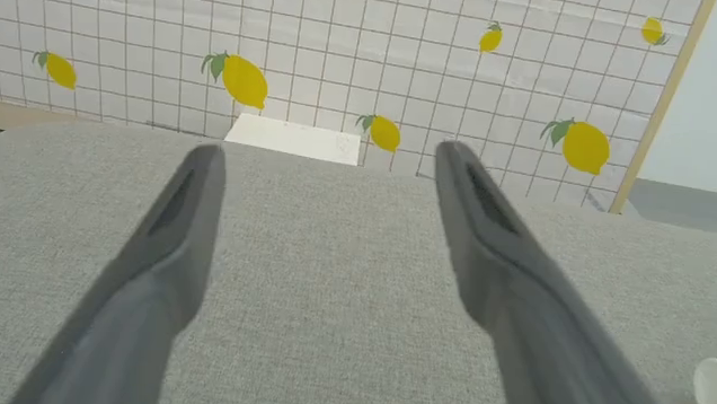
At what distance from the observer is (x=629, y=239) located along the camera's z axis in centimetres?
43.2

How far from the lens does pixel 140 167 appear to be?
16.11 inches

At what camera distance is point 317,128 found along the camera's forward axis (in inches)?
38.32

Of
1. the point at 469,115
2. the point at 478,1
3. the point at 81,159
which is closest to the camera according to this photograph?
the point at 81,159

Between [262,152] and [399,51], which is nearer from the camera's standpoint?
[262,152]

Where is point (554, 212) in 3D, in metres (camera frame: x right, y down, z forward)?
(0.151, 0.006, 0.452)

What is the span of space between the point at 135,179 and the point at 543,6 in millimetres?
691

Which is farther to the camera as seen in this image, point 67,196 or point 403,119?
point 403,119

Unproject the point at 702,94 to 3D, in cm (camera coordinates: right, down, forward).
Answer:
(65.4, -20.7, 108.6)

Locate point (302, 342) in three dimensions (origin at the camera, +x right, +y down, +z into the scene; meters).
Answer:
(-0.028, 0.068, 0.285)

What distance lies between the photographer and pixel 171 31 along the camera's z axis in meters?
0.888

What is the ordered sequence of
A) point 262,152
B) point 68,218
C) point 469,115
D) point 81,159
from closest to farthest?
point 68,218, point 81,159, point 262,152, point 469,115

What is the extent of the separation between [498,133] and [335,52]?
0.310m

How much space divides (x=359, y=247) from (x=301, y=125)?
0.642 metres

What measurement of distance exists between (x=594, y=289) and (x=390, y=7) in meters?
0.612

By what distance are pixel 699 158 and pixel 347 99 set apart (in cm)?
73.9

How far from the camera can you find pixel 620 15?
84.1cm

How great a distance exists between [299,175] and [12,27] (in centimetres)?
78.6

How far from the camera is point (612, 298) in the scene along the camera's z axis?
361mm

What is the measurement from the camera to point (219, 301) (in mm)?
298

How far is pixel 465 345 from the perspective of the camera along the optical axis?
0.300m

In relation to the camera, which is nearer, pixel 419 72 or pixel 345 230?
pixel 345 230

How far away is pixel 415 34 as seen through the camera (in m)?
0.873
